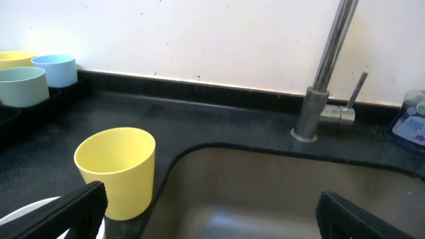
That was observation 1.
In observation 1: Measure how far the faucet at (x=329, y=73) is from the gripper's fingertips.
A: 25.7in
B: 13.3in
B
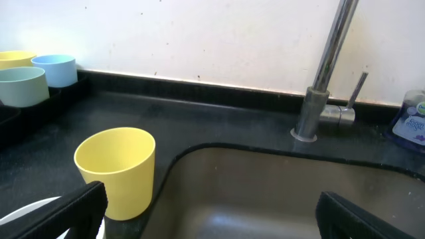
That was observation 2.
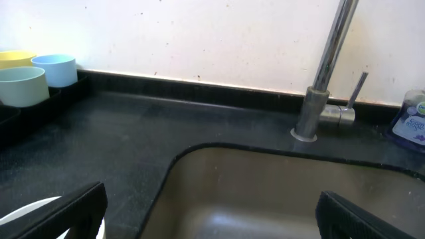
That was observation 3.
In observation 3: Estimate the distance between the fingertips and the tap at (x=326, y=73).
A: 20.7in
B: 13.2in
B
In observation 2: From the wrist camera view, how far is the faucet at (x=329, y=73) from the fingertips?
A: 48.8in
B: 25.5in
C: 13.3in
C
